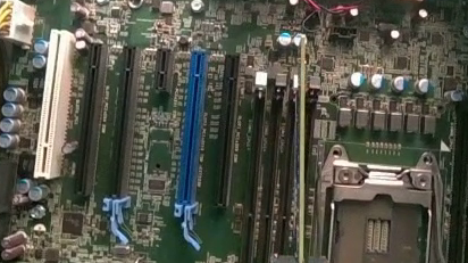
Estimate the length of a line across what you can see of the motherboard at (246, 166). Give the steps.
True size ≈ 26.2 cm
Edge pixels: (20, 170), (454, 163)
Size in the image = sqrt((454 - 20)^2 + (170 - 163)^2) = 434 px
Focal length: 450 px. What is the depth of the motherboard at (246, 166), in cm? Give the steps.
Depth = focal length * true size / size in the image = 450 * 26.2 / 434 = 27.2 cm
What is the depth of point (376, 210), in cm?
26.8
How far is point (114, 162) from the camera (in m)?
0.265
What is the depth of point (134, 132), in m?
0.270
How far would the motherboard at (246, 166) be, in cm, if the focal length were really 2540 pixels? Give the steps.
Depth = focal length * true size / size in the image = 2540 * 26.2 / 434 = 153.3 cm
